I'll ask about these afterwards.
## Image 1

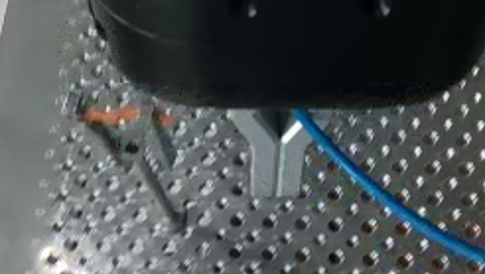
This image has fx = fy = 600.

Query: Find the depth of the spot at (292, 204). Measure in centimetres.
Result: 37.3
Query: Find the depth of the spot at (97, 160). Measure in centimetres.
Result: 38.3
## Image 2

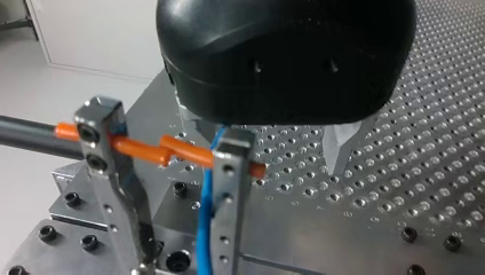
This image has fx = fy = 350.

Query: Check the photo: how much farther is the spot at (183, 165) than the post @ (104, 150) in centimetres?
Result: 22.8
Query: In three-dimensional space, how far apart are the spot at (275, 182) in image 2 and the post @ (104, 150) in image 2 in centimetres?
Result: 22.9
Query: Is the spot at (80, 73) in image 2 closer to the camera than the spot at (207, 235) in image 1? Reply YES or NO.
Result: NO
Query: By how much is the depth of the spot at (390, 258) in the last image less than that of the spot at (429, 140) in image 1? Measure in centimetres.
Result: 14.5
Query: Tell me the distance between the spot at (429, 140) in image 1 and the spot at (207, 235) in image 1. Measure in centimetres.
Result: 15.2
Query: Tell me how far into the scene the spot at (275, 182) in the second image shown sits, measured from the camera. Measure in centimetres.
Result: 28.4
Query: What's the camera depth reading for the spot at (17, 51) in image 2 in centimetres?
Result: 175.6
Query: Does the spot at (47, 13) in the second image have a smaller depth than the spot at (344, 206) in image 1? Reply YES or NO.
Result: NO
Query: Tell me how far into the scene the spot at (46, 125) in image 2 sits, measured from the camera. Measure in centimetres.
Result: 35.5
